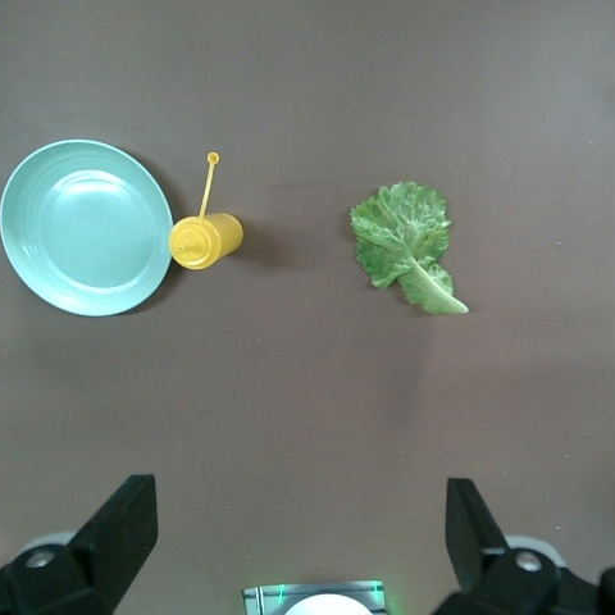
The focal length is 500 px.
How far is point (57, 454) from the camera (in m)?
0.649
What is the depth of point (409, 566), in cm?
68.6
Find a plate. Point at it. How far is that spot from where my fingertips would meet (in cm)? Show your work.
Where the fingertips would meet: at (306, 490), depth ~ 16.4 cm
Plate: at (86, 223), depth ~ 57.9 cm
Ahead = object depth - fingertip depth = 57.9 - 16.4 = 41.5 cm
Right of the fingertips ~ -28.5 cm
Down from the fingertips ~ -16.1 cm
Distance = sqrt(ahead**2 + right**2 + down**2) = sqrt(41.5**2 + (-28.5)**2 + (-16.1)**2) = 52.9 cm
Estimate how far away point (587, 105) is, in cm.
55.6
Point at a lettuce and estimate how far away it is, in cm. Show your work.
Pixel: (400, 224)
Edges: (392, 185), (416, 303)
Span in pixels = sqrt((416 - 392)**2 + (303 - 185)**2) = 120 px
Physical span ~ 13.9 cm
Depth = focal length * physical span / span in pixels = 500 * 13.9 / 120 = 57.9 cm
